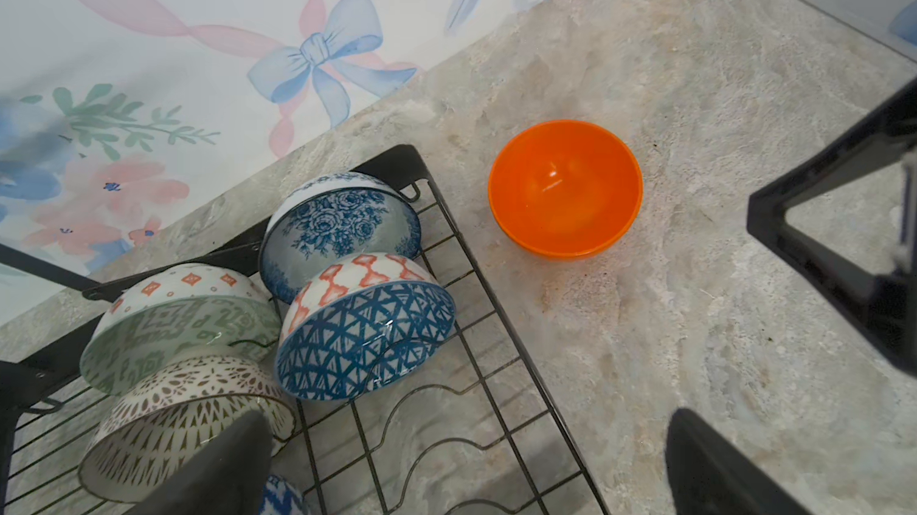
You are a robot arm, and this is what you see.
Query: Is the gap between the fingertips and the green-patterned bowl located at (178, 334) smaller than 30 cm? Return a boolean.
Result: true
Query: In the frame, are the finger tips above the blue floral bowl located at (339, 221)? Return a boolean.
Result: false
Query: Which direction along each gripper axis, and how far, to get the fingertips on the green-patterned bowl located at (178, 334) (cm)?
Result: 18.7 cm to the left, then 10.6 cm down, then 14.2 cm forward
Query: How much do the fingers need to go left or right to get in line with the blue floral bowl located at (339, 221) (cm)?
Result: 10.6 cm to the left
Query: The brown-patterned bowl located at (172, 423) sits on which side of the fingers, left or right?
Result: left
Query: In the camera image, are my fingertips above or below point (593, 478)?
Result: above
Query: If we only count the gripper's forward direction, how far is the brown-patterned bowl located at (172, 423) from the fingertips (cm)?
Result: 13.5 cm
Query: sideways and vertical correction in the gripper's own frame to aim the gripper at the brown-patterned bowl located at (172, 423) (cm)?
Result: 20.9 cm to the left, then 17.8 cm down
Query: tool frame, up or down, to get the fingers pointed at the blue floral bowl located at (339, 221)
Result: down
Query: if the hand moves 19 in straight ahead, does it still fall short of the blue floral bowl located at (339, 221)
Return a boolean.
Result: false
